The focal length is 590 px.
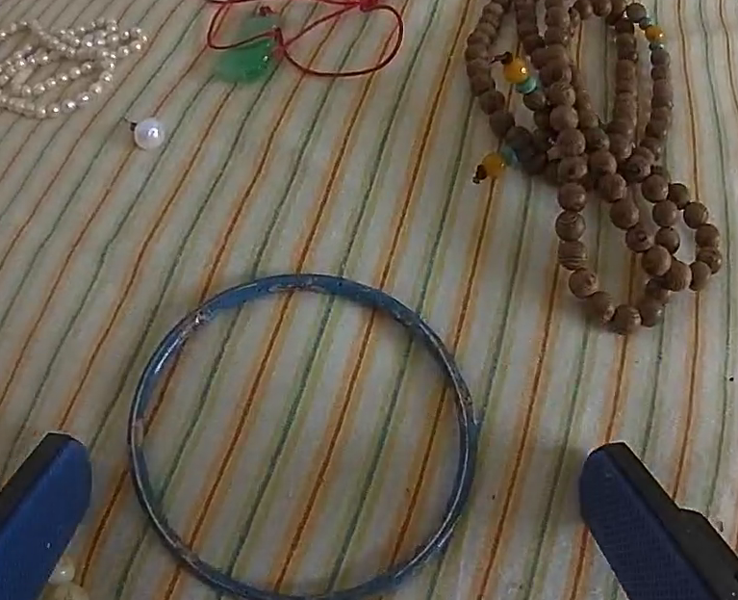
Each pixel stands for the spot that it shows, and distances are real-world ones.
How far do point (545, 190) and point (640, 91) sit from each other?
0.174 ft

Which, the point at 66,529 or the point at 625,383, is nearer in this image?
the point at 66,529

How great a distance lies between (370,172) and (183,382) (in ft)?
0.217

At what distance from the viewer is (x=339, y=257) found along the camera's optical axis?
0.132m

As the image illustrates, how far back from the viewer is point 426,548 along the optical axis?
0.345ft

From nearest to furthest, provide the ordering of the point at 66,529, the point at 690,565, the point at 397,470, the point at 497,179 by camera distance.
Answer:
1. the point at 690,565
2. the point at 66,529
3. the point at 397,470
4. the point at 497,179

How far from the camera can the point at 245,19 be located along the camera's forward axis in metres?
0.170

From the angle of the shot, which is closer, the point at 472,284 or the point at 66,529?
the point at 66,529

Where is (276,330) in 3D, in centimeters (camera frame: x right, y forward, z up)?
(-2.0, 12.5, -0.7)

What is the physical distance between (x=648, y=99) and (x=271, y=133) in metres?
0.109

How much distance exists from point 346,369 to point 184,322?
3.7 cm

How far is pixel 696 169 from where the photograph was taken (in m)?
0.143

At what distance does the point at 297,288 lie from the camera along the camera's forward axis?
129mm

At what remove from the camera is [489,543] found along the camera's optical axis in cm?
10.6

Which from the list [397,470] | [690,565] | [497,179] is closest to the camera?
[690,565]

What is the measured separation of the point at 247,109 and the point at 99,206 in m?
0.047

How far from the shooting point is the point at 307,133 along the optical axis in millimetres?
147

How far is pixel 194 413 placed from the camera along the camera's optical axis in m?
0.117

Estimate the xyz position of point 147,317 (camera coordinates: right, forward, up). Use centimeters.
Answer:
(-4.9, 12.6, -0.4)

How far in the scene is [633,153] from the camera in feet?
0.441

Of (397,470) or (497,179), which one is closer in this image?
(397,470)

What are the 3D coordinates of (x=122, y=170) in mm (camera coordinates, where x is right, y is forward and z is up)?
(-65, 144, 34)
